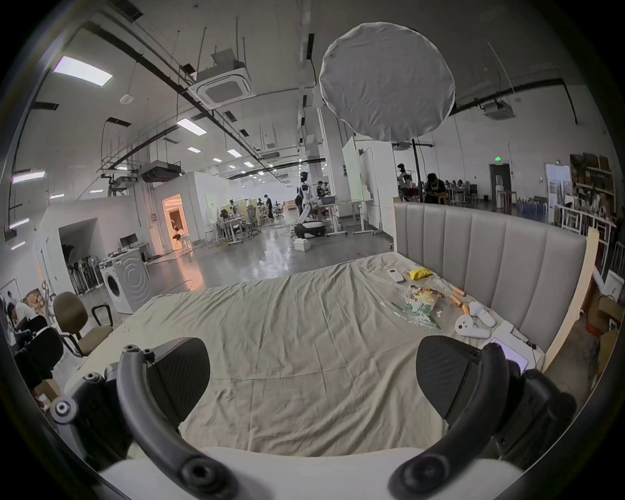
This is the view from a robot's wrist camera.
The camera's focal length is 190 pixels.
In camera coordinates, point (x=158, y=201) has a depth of 224.6 in.
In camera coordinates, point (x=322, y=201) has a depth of 164.6 in.
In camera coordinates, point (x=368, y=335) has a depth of 22.5 in.
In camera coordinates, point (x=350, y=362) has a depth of 18.7 in.
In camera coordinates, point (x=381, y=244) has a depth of 118.9 in.
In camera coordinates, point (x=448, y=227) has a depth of 26.7 in.
